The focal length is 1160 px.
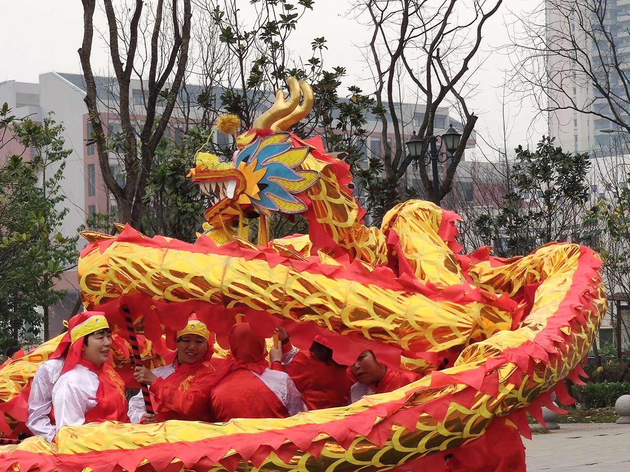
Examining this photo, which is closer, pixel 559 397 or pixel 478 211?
pixel 559 397

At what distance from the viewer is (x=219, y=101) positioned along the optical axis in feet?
59.5

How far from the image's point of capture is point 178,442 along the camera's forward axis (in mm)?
4651

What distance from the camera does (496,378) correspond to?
4553 mm

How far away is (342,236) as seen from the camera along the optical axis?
5.63 m

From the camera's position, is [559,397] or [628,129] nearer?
[559,397]

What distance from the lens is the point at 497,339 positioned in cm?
474

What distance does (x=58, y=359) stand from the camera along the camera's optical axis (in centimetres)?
547

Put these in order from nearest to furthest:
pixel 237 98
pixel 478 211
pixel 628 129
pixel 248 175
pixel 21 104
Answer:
pixel 248 175, pixel 237 98, pixel 628 129, pixel 478 211, pixel 21 104

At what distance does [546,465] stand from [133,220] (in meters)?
5.19

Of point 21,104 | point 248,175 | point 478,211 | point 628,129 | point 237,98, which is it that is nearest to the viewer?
point 248,175

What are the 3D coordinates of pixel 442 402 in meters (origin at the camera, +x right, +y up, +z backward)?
(0.50, -0.65, -4.50)

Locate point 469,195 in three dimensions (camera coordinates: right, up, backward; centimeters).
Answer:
(352, 92, -2657)

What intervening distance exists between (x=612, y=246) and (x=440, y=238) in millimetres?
19295

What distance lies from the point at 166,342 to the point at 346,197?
3.77 feet

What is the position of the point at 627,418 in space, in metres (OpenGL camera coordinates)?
(4.81, -2.82, -17.83)

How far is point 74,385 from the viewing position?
5173mm

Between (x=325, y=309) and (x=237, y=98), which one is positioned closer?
(x=325, y=309)

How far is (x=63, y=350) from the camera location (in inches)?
212

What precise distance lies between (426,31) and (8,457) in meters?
12.6

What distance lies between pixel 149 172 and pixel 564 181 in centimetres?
916

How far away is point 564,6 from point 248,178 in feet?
53.7

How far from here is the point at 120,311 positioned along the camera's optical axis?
5377mm
